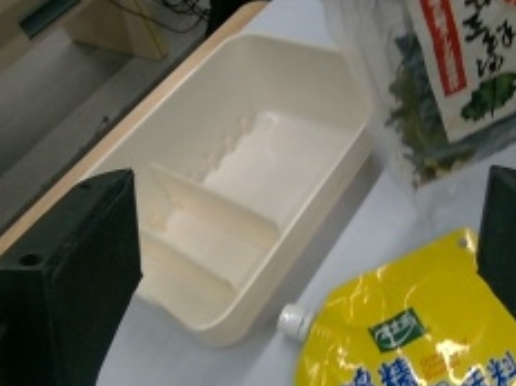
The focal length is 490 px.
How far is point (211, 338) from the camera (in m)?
0.309
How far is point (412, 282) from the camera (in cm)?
31.8
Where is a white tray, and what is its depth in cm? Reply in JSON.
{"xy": [246, 152], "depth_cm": 45.1}
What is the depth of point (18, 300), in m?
0.065
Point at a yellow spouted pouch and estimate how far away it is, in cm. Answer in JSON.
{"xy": [421, 364], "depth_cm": 28.7}
